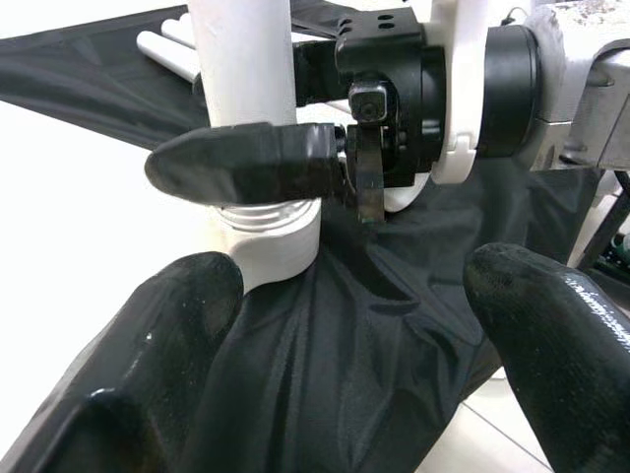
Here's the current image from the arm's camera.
Question: Can you tell if the point at <146, 313> is more than 1.8 inches away from the camera? (yes/no)
Answer: yes

Question: Less than 3.5 inches between the lens and the point at <423, 317>? (yes/no)
Answer: no

Question: Which of the point at <558, 62> and the point at <329, 369> is at the front, depth-wise?
Answer: the point at <558, 62>

Question: Q: distance between the point at <423, 317> and the point at <146, 313> in inches? Don't use digits.
Answer: seven inches

Question: What's the depth to the point at <332, 154> in inches? Don't use digits.
Answer: five inches

